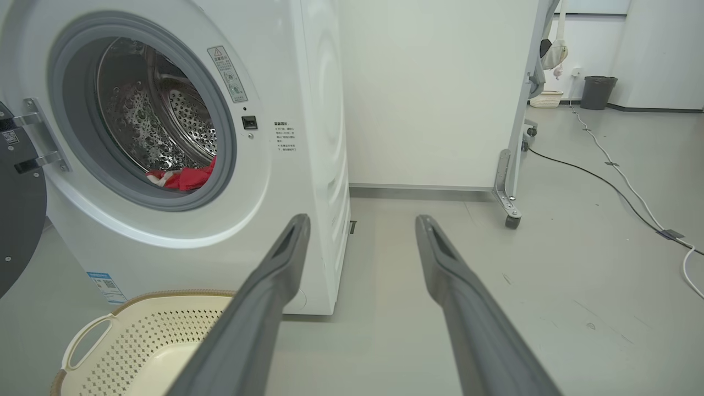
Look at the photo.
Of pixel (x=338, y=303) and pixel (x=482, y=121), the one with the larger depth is pixel (x=482, y=121).
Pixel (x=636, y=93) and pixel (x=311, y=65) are 123 inches apart.
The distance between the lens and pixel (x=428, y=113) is 36 inches.
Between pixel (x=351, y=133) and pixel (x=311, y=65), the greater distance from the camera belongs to pixel (x=351, y=133).
